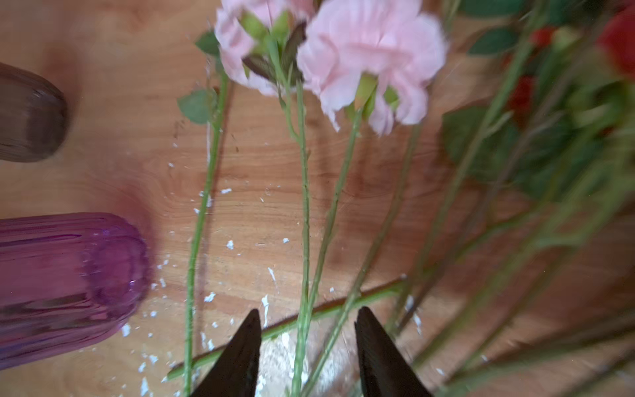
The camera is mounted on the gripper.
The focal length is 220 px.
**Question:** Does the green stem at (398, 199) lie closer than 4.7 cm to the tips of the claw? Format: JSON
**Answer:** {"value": false}

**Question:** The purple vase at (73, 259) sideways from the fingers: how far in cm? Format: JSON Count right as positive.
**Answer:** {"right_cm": -17.3}

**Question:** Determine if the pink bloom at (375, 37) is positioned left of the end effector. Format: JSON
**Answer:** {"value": false}

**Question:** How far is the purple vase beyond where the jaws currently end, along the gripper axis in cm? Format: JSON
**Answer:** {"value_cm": 6.6}

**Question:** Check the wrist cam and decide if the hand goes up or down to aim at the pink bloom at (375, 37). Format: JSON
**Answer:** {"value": "up"}

